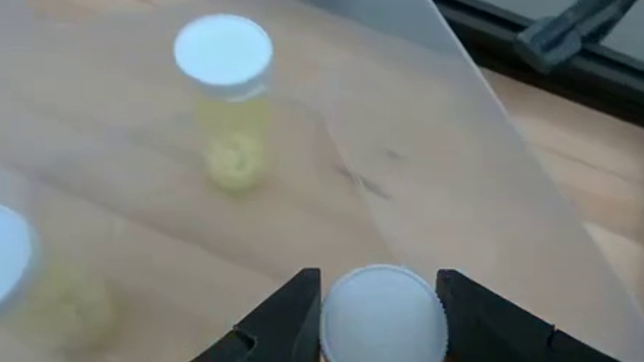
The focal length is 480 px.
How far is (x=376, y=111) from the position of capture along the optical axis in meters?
0.216

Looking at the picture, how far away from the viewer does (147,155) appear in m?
0.196

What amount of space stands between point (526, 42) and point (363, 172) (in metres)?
0.092

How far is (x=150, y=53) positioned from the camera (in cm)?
22.2

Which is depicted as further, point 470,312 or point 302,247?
point 302,247

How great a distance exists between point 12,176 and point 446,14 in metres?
0.199

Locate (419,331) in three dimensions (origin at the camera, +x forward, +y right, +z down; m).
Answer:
(0.093, 0.019, 0.030)

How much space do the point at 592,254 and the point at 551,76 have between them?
0.087 m

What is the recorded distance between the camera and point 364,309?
0.311 ft

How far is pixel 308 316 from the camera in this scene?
8.1 centimetres

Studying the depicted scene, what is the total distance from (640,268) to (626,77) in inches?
3.44

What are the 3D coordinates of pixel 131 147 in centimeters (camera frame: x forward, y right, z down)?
(19.8, -7.7, -1.4)

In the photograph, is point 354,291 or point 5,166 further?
point 5,166

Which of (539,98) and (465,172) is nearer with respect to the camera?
(465,172)

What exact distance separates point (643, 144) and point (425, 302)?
0.609ft

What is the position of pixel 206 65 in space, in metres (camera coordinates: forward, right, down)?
(0.135, -0.032, -0.032)

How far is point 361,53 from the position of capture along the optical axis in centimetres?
23.1

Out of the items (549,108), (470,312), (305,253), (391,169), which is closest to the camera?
(470,312)

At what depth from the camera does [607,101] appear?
223 mm

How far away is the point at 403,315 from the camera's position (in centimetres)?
9.4

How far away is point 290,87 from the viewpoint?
21.9cm

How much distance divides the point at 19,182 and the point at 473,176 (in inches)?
7.16

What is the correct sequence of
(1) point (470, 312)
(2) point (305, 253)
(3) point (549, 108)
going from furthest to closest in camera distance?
(3) point (549, 108) → (2) point (305, 253) → (1) point (470, 312)
